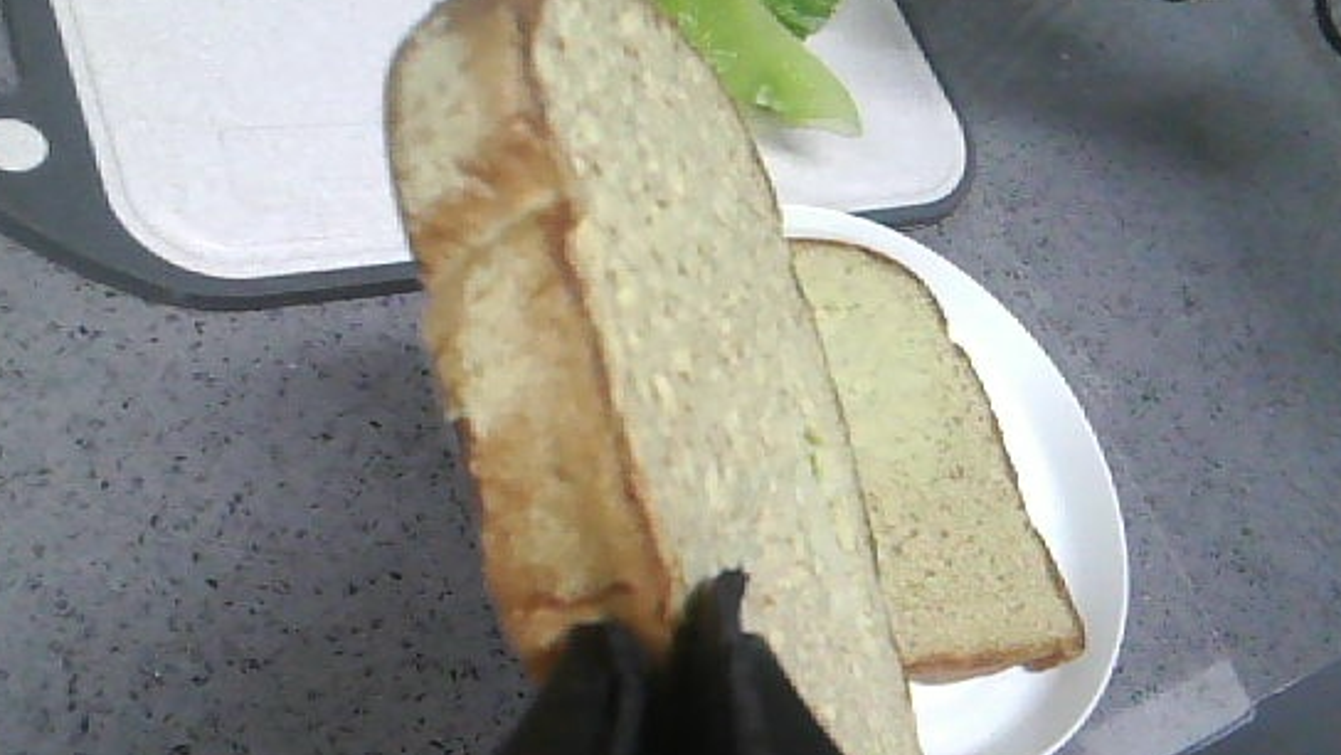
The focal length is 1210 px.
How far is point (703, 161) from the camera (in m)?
0.161
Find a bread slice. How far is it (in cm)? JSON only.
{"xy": [977, 593], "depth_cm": 34.7}
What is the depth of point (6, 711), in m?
0.252
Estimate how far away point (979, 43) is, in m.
0.507
